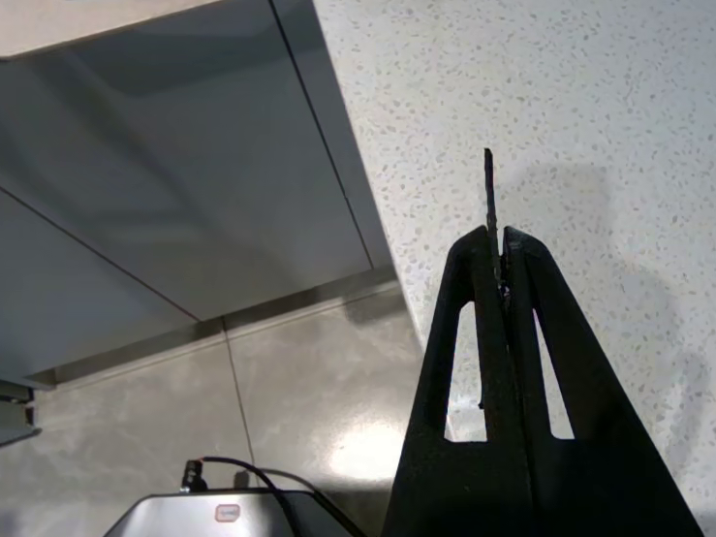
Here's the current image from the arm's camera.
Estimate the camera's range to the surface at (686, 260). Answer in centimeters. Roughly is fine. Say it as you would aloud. thirty centimetres
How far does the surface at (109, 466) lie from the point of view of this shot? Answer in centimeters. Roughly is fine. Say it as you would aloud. one hundred fourteen centimetres
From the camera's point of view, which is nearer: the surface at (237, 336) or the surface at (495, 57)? the surface at (495, 57)
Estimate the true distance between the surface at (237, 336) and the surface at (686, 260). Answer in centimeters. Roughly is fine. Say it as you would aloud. ninety-seven centimetres
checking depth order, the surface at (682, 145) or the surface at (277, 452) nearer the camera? the surface at (682, 145)
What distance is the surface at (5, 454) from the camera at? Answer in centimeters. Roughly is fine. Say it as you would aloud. one hundred eighteen centimetres
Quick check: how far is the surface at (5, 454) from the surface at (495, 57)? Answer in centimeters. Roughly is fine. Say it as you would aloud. one hundred sixteen centimetres
